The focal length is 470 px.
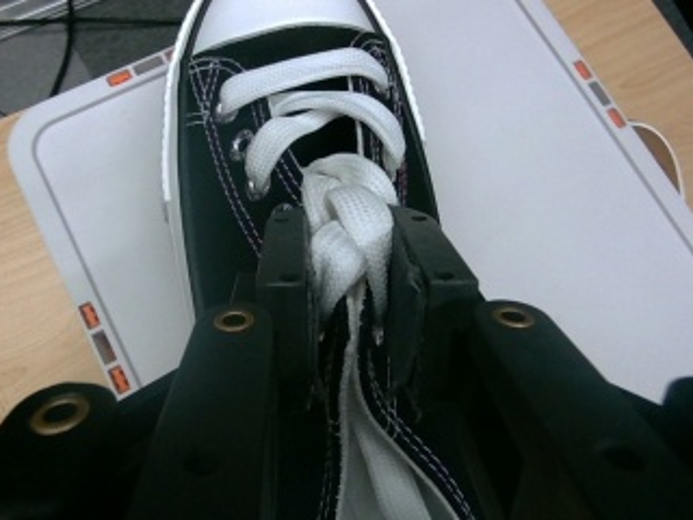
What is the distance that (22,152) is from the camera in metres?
0.18

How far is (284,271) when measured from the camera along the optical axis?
0.09 meters

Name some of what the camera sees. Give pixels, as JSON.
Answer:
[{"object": "black canvas sneaker", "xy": [291, 139]}]

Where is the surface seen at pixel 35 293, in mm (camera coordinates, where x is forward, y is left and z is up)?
(327, 227, -25)

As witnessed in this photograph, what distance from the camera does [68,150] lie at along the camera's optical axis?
0.18 metres

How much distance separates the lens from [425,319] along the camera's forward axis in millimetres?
85

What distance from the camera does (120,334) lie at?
0.17 m

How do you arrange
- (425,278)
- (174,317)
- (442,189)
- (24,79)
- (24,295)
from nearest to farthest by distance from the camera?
(425,278)
(174,317)
(442,189)
(24,295)
(24,79)

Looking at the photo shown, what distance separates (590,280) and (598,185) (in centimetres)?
4.3

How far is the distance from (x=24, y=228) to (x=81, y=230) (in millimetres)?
206

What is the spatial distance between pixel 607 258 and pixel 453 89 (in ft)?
0.32

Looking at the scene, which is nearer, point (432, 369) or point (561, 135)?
point (432, 369)

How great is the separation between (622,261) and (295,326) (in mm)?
175

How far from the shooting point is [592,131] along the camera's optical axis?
0.21m

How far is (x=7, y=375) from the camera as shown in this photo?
1.028 ft

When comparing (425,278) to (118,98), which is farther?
(118,98)

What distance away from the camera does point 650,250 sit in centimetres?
20.7

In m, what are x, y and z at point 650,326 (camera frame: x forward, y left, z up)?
(0.201, -0.125, -0.027)
